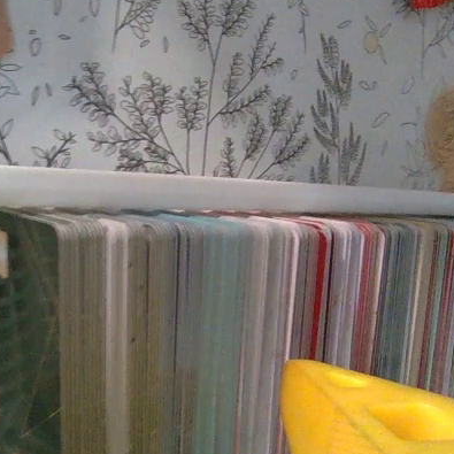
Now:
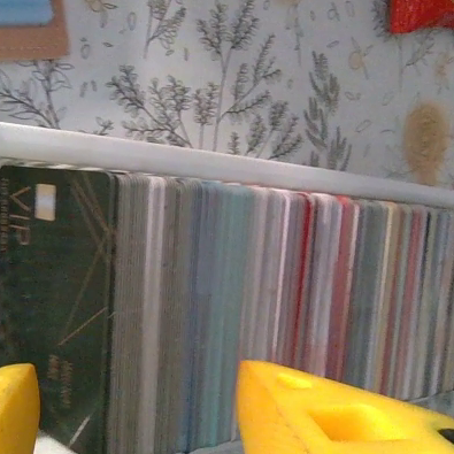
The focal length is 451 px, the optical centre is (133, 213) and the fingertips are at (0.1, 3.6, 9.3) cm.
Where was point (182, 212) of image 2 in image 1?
[153, 267]
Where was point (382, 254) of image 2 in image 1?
[412, 290]
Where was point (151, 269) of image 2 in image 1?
[113, 348]
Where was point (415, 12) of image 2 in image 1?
out of view
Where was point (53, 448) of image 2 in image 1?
out of view
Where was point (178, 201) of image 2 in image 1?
[148, 254]
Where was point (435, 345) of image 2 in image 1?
out of view
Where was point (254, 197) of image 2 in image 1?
[252, 236]
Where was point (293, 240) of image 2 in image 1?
[303, 286]
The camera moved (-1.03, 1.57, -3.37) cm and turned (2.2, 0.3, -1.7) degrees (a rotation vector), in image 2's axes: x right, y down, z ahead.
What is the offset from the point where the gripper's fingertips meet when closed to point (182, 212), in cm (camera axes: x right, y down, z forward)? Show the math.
In image 1: (153, 267)
Lens distortion: small
With the camera's turn undone = (153, 267) rotated by (-2.2, -0.3, 1.7) degrees = (149, 285)
Disparity in y = 285 - 212 = 73 px
Pixels from centre = 285 - 213 = 72 px
Depth = (focal length * move down - pixels from centre * move ahead) / disparity = (451 * 1.57 - 72 * (-3.37)) / 73 = (708.07 - (-242.64)) / 73 = 950.71 / 73 = 13.0 cm
Right of the camera = (x - centre x) * depth / focal length = (182 - 133) * 13.0 / 451 = 1.4 cm
Down from the camera = (y - centre y) * depth / focal length = (212 - 213) * 13.0 / 451 = 0.0 cm
From the fingertips = (right, down, depth) - fingertips = (1.4, 0.0, 13.0) - (0.1, 3.6, 9.3) = (1.3, -3.6, 3.7) cm
If I closed now, would that point be between the fingertips? no
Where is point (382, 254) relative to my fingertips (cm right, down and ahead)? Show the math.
In image 1: (412, 290)
Lens distortion: small
With the camera's turn undone = (412, 290) rotated by (-2.2, -0.3, 1.7) degrees = (408, 316)
Disparity in y = 316 - 254 = 62 px
Pixels from centre = 316 - 213 = 103 px
Depth = (focal length * move down - pixels from centre * move ahead) / disparity = (451 * 1.57 - 103 * (-3.37)) / 62 = (708.07 - (-347.11)) / 62 = 1055.18 / 62 = 17.0 cm
Right of the camera: about 9.5 cm
Down from the camera: about 1.6 cm
From the fingertips = (right, down, depth) - fingertips = (9.5, 1.6, 17.0) - (0.1, 3.6, 9.3) = (9.4, -2.0, 7.7) cm
If I closed now, would that point be between the fingertips? no
